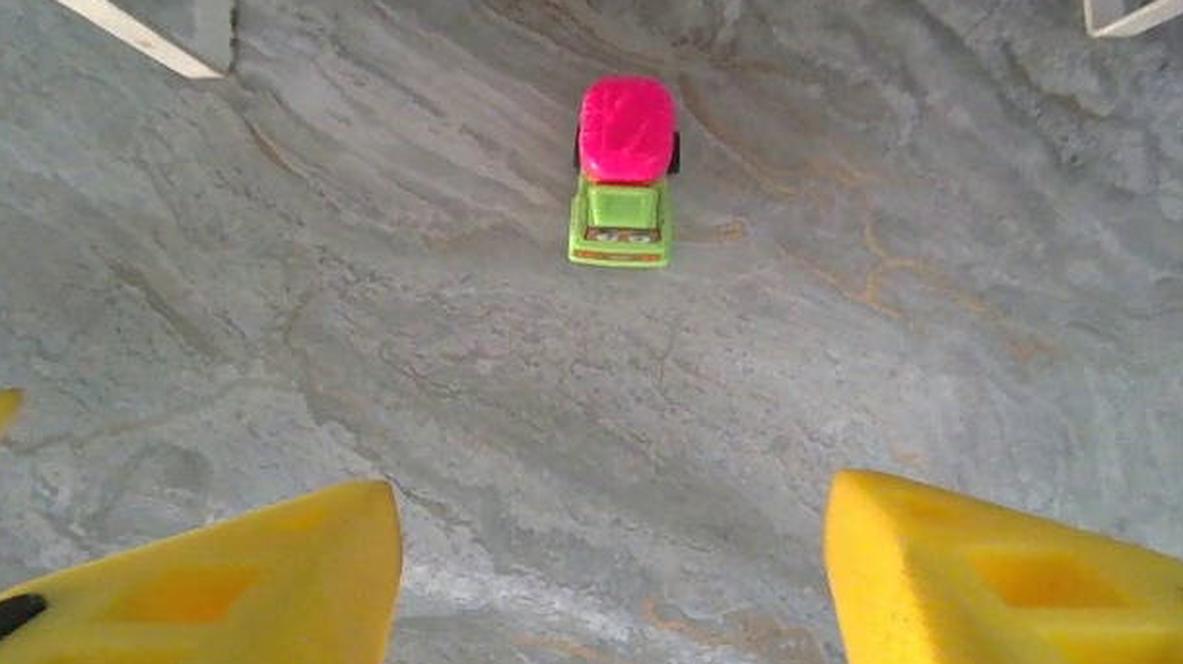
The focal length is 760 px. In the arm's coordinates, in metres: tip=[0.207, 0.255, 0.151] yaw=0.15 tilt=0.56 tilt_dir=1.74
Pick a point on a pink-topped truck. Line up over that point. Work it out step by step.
Pink-topped truck: at (622, 171)
Going straight down, the gripper lands at: (616, 397)
Error right in the image ≈ 0.002 m
Error up in the image ≈ 0.062 m
Image right, in the arm's axes = (cos(yaw), sin(yaw)) = (cos(0.15), sin(0.15)) = (0.989, 0.149)
Image up, in the arm's axes = (-sin(yaw), cos(yaw)) = (-0.149, 0.989)
Move = error right × image right + error up × image up = 0.002 × (0.989, 0.149) + 0.062 × (-0.149, 0.989) = (-0.007, 0.062) m
New position = tip + move = (0.207, 0.255) + (-0.007, 0.062) = (0.200, 0.317) m
Distance to move = √((-0.007)² + 0.062²) = 0.062 m
Lined up before moving (within 0.02 m)? 0.062 ≥ 0.02, so no
